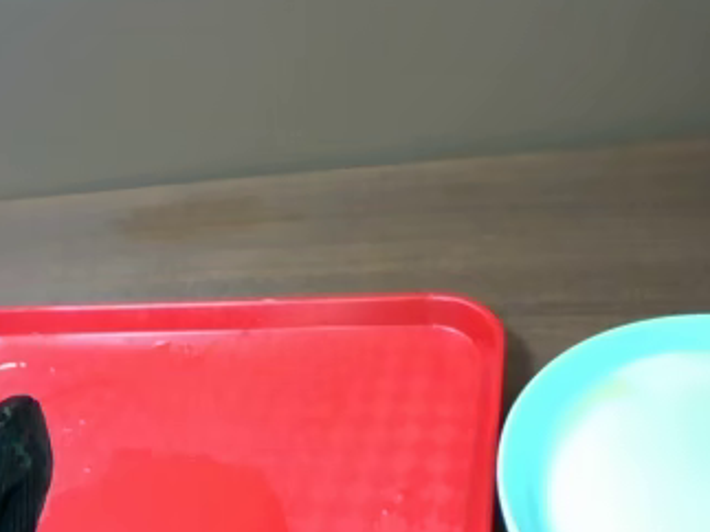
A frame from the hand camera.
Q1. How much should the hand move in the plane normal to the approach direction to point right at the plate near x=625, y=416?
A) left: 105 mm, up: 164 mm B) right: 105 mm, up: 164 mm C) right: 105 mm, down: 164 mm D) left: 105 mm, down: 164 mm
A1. C) right: 105 mm, down: 164 mm

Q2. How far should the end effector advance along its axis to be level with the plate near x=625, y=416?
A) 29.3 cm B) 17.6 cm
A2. B) 17.6 cm

